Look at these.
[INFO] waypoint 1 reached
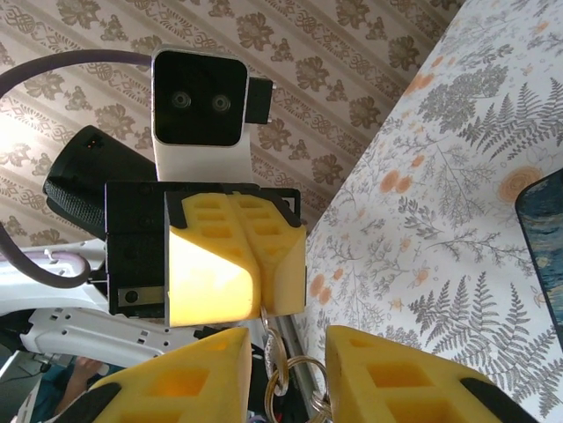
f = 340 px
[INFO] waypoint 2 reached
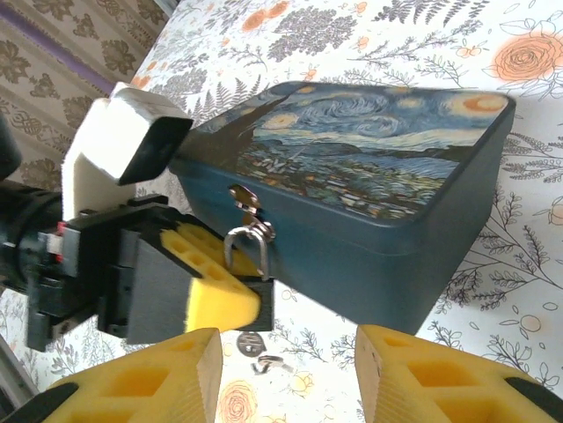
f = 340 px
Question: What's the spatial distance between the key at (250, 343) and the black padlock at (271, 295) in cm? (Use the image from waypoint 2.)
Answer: About 11 cm, straight-line.

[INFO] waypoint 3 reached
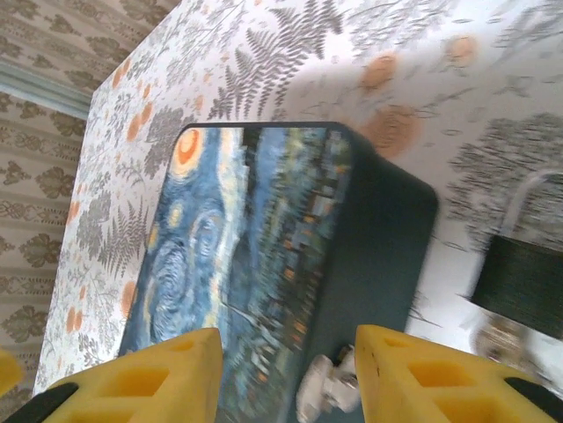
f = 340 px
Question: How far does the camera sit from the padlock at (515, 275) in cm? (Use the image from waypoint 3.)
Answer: Roughly 12 cm from the viewpoint.

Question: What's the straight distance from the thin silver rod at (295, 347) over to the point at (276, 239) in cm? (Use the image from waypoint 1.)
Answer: My estimate is 46 cm.

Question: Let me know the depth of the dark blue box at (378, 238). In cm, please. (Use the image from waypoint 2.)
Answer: It's roughly 12 cm from the lens.

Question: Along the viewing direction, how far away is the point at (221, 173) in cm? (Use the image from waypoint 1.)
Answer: Roughly 18 cm from the viewpoint.

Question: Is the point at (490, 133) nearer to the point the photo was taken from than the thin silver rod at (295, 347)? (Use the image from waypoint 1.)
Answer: Yes

